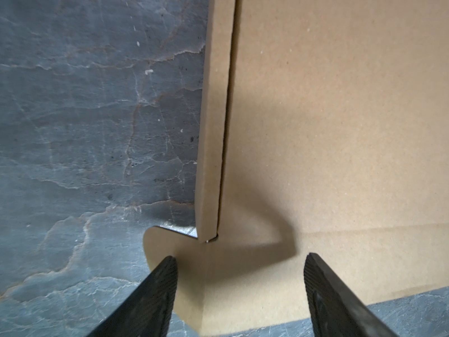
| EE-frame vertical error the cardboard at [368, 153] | Up: 0.04 m. |
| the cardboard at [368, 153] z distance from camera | 0.11 m. |
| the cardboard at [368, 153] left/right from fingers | Right: 0.07 m. |
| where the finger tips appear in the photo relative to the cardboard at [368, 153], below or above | Below. |
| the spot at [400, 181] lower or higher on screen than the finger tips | Higher. |
